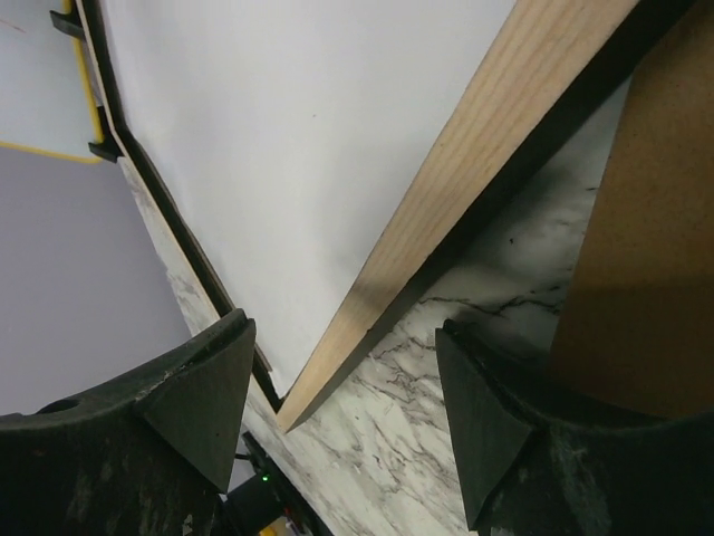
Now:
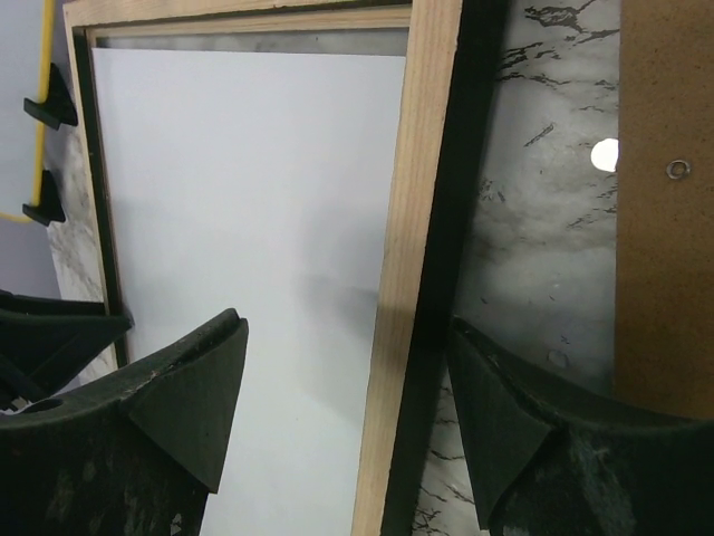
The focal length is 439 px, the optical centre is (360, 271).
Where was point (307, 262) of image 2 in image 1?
[364, 62]
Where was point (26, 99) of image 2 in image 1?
[52, 12]
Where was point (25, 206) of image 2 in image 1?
[90, 144]
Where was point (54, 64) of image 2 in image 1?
out of view
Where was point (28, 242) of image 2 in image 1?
[111, 191]
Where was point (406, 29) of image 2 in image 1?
out of view
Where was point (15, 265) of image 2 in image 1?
[105, 214]
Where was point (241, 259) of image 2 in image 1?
[283, 106]
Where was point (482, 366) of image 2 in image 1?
on the gripper
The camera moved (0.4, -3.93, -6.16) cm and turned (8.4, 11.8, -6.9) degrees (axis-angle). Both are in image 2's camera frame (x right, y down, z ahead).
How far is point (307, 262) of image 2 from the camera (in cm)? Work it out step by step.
Same point in image 1: (364, 62)
Lens distortion: small
With the camera's turn undone = (364, 62) rotated by (-8.4, -11.8, 6.9) degrees = (295, 131)
Shift in y = 131 - 262 = -131 px
Pixels from centre = 131 - 271 = -140 px
Depth = (focal length · move down - pixels from centre · move ahead) / shift = (439 · (-3.93) - (-140) · (-6.16)) / (-131) = (-1725.27 - 862.4) / (-131) = -2587.67 / (-131) = 19.8 cm
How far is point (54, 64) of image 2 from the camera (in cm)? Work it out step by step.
Same point in image 1: out of view, so can't triangulate
Depth by eye ≈ 36.9 cm
